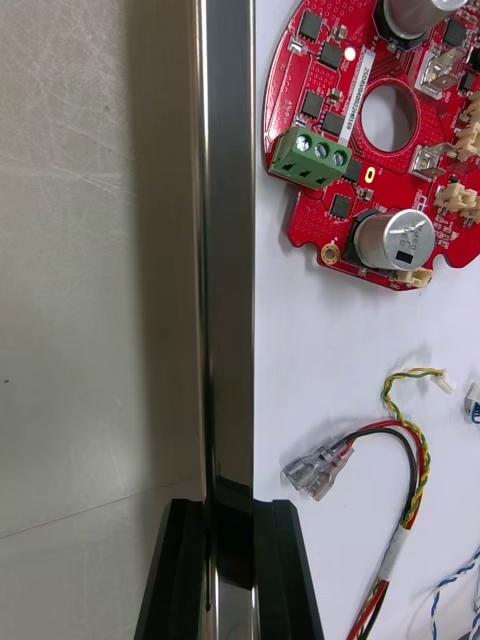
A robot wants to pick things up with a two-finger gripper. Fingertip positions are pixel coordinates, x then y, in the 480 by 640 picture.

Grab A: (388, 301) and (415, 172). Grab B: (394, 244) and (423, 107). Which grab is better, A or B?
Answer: A

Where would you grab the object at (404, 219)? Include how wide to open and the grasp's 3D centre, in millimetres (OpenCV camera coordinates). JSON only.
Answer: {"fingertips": [[370, 299], [398, 170]], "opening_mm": 39, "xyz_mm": [46, -25, 119]}

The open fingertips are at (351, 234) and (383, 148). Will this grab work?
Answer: No

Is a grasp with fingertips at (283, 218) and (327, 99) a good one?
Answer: Yes

